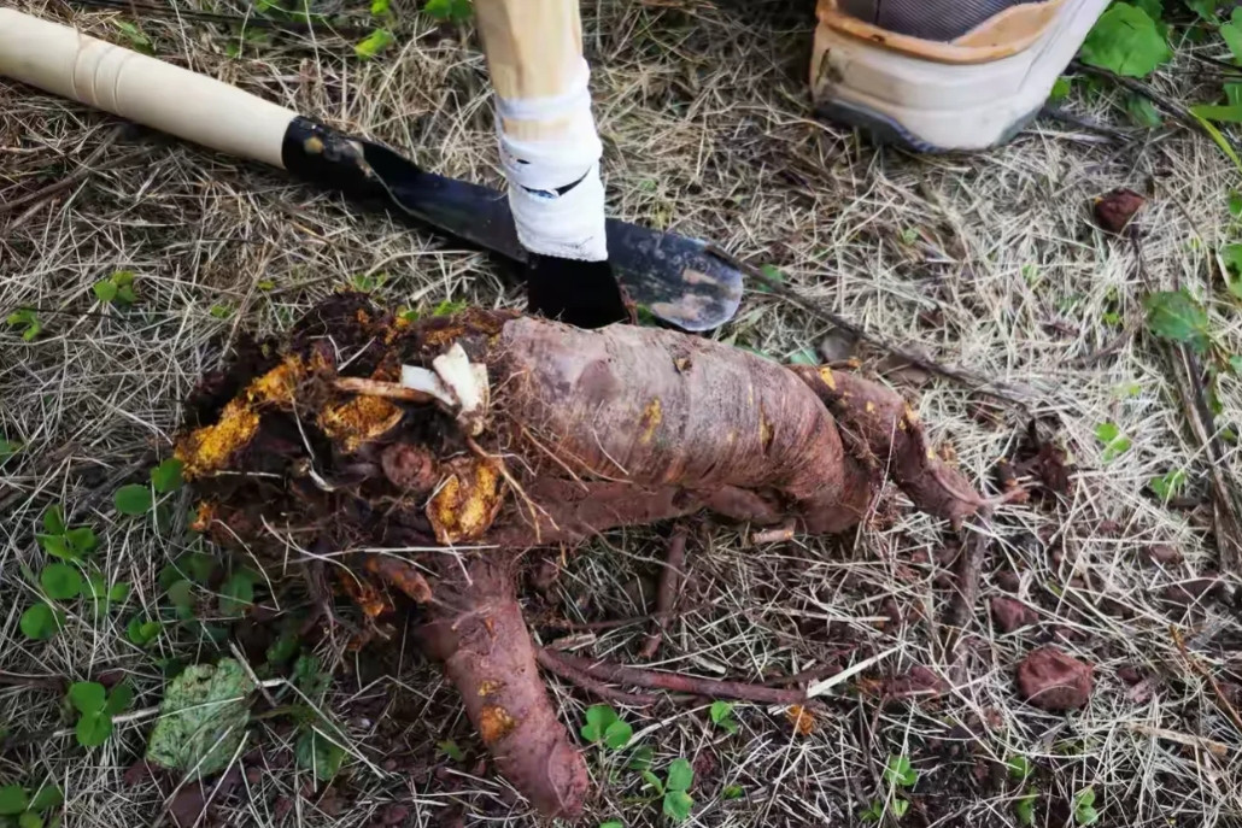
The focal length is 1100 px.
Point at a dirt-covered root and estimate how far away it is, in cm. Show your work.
Pixel: (673, 426)
Opposite edges: (480, 356), (874, 486)
Apparent size = √((874 − 480)² + (486 − 356)²) = 415 px
Physical size ≈ 13.4 cm
Distance from the camera = focal length × physical size ÷ apparent size = 1100 × 13.4 ÷ 415 = 35.5 cm
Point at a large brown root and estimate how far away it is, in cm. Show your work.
Pixel: (526, 468)
Opposite edges: (191, 474), (948, 468)
Apparent size = √((948 − 191)² + (474 − 468)²) = 757 px
Physical size ≈ 23.3 cm
Distance from the camera = focal length × physical size ÷ apparent size = 1100 × 23.3 ÷ 757 = 33.9 cm
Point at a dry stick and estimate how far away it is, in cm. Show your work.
Pixel: (882, 342)
Opposite edges: (710, 251), (1024, 405)
Apparent size = √((1024 − 710)² + (405 − 251)²) = 350 px
Physical size ≈ 15.1 cm
Distance from the camera = focal length × physical size ÷ apparent size = 1100 × 15.1 ÷ 350 = 47.5 cm
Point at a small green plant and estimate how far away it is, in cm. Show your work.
Pixel: (201, 718)
Opposite edges: (170, 769), (236, 662)
Apparent size = √((236 − 170)² + (769 − 662)²) = 126 px
Physical size ≈ 4.4 cm
Distance from the camera = focal length × physical size ÷ apparent size = 1100 × 4.4 ÷ 126 = 38.4 cm
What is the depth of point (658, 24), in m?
0.525
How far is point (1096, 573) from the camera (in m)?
0.455
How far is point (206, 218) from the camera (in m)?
0.453
